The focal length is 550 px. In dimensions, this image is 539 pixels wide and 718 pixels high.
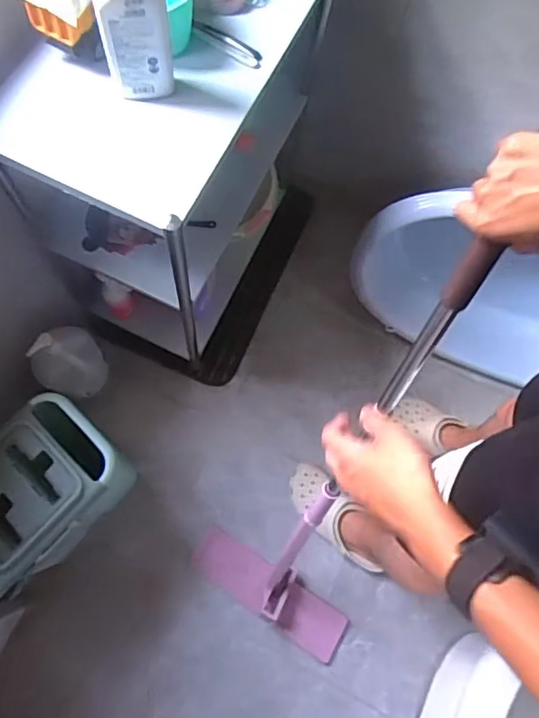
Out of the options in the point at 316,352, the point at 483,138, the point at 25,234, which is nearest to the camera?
the point at 25,234

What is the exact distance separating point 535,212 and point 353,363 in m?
1.083

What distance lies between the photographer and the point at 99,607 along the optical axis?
128.3cm

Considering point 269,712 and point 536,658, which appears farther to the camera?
point 269,712

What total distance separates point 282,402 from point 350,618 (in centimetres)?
51.1

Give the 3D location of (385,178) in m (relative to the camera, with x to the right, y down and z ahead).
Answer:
(0.307, -0.488, 1.420)

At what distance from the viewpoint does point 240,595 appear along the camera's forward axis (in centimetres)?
133.5

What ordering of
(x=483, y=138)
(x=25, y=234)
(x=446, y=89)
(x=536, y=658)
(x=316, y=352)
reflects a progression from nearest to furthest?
(x=536, y=658) < (x=25, y=234) < (x=446, y=89) < (x=483, y=138) < (x=316, y=352)

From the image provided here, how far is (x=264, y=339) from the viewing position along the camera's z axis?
149.7cm

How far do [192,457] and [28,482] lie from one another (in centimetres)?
51.2

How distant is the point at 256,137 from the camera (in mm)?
1190

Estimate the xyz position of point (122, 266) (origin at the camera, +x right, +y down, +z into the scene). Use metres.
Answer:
(-0.280, -0.181, 1.007)

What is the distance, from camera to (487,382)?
1509 mm

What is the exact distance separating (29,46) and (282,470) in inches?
42.74

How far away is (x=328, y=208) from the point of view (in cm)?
150.6

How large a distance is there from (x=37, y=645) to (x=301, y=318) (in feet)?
3.194

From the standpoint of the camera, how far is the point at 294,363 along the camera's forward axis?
4.905 feet

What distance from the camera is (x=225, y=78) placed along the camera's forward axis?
77.6 cm

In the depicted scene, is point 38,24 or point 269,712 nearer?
point 38,24

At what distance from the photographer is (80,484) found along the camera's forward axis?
37.68 inches

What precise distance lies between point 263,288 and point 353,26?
0.701 meters

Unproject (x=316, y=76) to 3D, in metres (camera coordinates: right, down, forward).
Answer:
(0.102, -0.612, 1.111)

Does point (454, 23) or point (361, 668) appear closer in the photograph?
point (454, 23)
